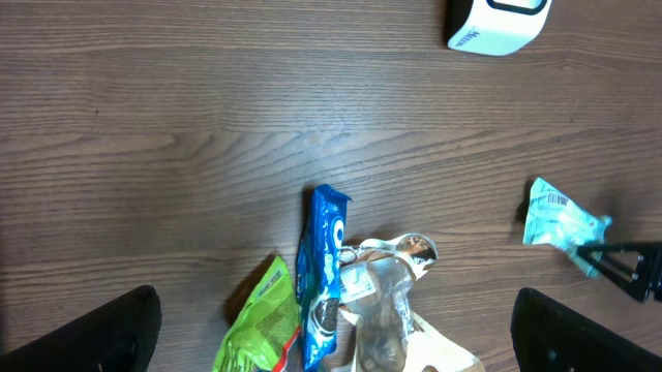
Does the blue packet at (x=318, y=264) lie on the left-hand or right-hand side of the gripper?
Left for the blue packet at (x=318, y=264).

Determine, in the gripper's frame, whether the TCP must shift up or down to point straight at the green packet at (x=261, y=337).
Go down.

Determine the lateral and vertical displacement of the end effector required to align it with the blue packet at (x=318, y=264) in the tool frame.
The gripper should go 0.014 m to the left and 0.145 m down.

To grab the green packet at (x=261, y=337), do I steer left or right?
left

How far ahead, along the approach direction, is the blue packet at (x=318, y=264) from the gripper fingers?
Approx. 0.198 m.

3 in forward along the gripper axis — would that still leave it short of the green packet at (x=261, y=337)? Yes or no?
Yes.

